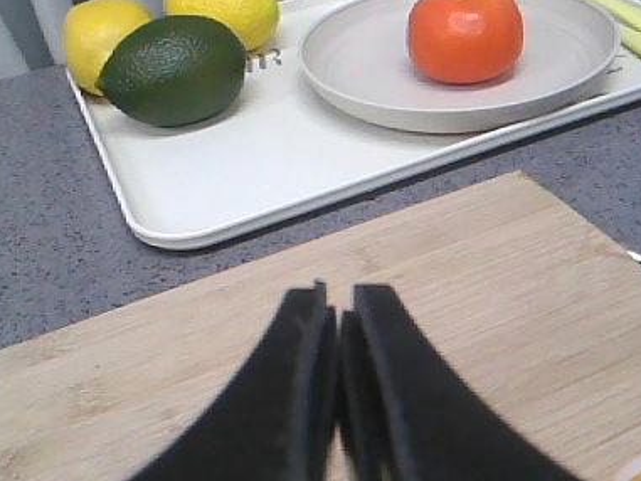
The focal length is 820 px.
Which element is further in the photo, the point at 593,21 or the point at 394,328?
the point at 593,21

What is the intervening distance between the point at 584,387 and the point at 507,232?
0.295ft

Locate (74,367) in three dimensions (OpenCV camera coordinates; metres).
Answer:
(-0.093, 0.048, 0.325)

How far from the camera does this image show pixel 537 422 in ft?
0.923

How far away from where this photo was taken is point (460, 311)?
1.069 ft

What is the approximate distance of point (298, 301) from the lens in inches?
4.68

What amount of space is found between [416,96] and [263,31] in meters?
0.124

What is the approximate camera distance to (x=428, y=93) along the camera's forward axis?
1.654 feet

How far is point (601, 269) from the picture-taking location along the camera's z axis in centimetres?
33.6

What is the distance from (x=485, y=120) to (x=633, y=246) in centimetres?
10.8

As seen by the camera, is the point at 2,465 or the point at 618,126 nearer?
the point at 2,465

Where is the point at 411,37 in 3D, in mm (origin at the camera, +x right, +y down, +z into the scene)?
(55, -123, 492)

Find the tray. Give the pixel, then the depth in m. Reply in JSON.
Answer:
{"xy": [234, 162], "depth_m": 0.460}

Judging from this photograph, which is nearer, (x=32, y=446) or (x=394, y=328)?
(x=394, y=328)

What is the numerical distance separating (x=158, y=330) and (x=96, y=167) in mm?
172

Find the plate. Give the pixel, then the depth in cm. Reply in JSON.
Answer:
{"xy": [360, 71], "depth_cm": 53.9}

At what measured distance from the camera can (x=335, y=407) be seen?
0.112m

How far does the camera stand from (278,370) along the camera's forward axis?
0.314 ft

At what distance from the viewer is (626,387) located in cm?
28.9
